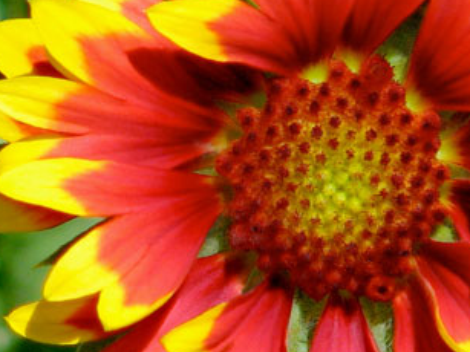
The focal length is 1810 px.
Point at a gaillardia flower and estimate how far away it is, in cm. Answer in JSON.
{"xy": [320, 164], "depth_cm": 17.9}
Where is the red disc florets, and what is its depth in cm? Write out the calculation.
Location: (336, 182)
Edge pixels: (308, 293), (372, 57)
Apparent size = sqrt((372 - 308)**2 + (293 - 57)**2) = 245 px
Physical size ~ 2.4 cm
Distance from the camera = focal length * physical size / apparent size = 1810 * 2.4 / 245 = 17.7 cm
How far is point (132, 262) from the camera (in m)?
0.163
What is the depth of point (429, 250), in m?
0.176
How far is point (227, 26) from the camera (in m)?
0.163
